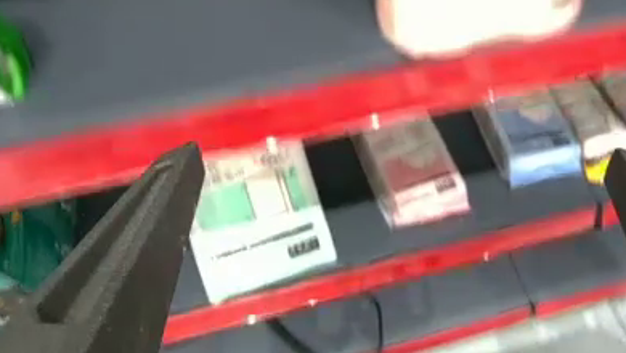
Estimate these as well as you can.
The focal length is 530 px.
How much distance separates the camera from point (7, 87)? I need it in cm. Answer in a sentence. The distance between the lens and point (7, 87) is 38.9cm.
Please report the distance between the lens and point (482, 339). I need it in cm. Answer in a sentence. The range from the camera to point (482, 339) is 116.8cm.
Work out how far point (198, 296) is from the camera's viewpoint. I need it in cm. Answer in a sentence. Measured from the camera, point (198, 296) is 74.3cm away.
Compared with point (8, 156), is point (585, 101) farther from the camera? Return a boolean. true
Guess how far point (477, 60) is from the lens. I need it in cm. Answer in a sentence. Along the camera's viewing axis, point (477, 60) is 38.6cm out.
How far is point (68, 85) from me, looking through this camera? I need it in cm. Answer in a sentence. The distance between the camera and point (68, 85) comes out to 40.3cm.
